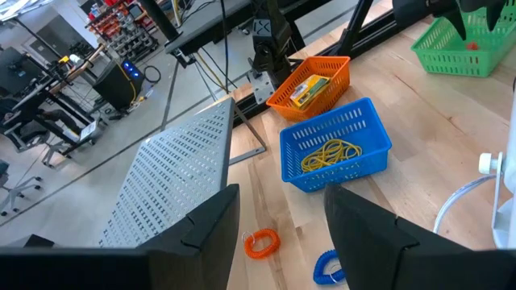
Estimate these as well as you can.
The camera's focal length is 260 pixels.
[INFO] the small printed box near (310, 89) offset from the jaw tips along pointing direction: 0.410 meters.
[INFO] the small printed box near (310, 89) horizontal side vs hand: Right.
